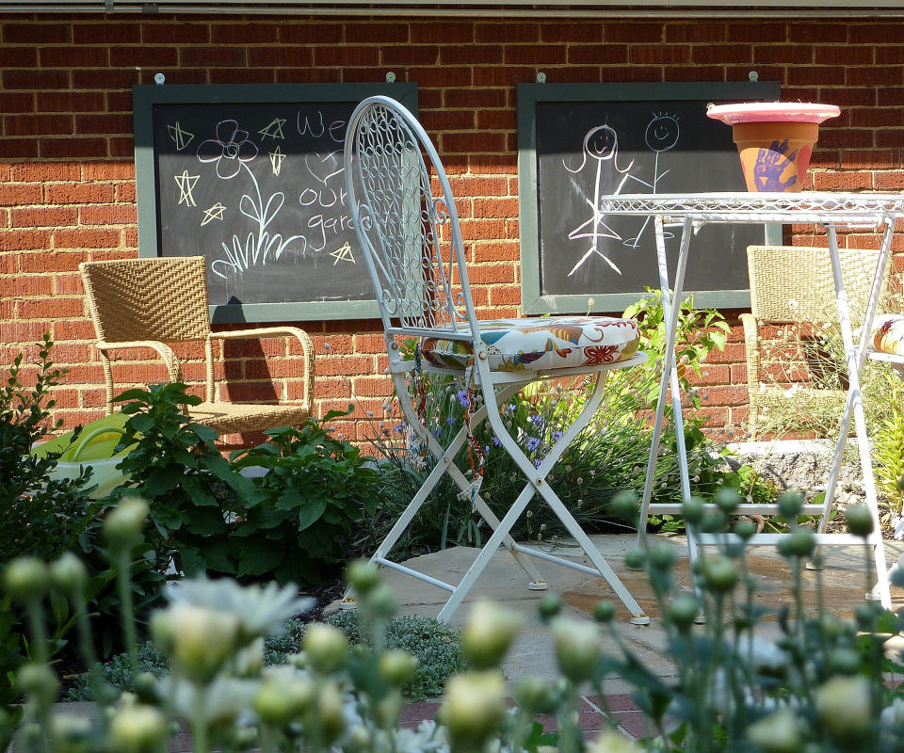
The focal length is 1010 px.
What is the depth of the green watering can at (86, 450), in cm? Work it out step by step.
Endpoints: (31, 451), (129, 451)
Real size ≈ 26.4 cm
Apparent size = 129 - 31 = 98 px
Depth = focal length · real size / apparent size = 1010 · 26.4 / 98 = 272.1 cm
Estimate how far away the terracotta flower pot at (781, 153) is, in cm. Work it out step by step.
Endpoints: (706, 112), (840, 112)
Real size ≈ 33.6 cm
Apparent size = 840 - 706 = 134 px
Depth = focal length · real size / apparent size = 1010 · 33.6 / 134 = 253.3 cm
